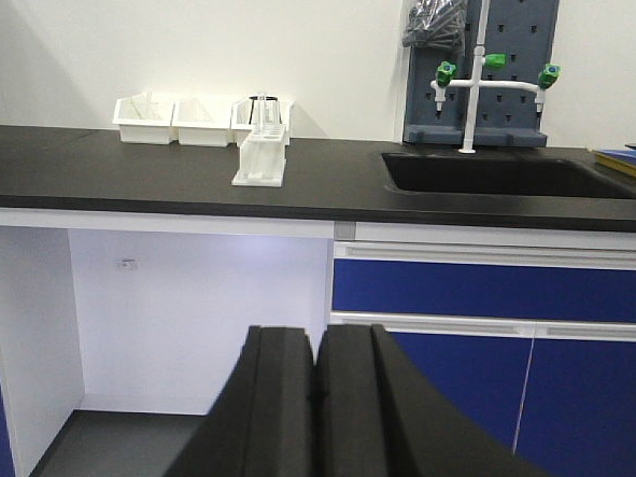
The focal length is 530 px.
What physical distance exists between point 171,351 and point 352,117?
0.860 meters

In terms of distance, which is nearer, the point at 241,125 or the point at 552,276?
the point at 552,276

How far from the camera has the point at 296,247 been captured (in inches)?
52.54

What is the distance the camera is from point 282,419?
83 mm

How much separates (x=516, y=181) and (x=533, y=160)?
0.069 m

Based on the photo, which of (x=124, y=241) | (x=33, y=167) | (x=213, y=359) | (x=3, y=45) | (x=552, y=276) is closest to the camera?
(x=552, y=276)

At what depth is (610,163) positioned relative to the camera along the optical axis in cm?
139.7

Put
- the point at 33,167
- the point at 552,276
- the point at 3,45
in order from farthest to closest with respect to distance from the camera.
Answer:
the point at 3,45 → the point at 33,167 → the point at 552,276

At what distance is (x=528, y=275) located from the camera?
1.003 meters

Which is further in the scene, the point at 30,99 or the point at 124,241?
the point at 30,99

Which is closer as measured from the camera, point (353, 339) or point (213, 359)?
point (353, 339)

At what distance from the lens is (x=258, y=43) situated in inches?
61.68

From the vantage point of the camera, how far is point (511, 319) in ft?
3.386

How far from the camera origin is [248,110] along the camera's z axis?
62.07 inches

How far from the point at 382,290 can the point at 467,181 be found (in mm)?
593

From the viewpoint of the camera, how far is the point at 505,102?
5.196 ft

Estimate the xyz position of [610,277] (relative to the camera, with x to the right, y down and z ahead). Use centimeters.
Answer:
(54.0, 7.1, 100.4)

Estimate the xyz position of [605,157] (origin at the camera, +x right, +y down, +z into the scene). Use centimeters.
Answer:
(75.6, -21.3, 142.0)

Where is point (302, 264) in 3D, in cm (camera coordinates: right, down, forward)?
(-3.8, 6.5, 134.6)

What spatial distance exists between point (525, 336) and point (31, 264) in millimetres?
1043

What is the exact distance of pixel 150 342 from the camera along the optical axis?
4.721ft

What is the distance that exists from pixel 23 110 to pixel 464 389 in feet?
4.922

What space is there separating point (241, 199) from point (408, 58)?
2.810ft
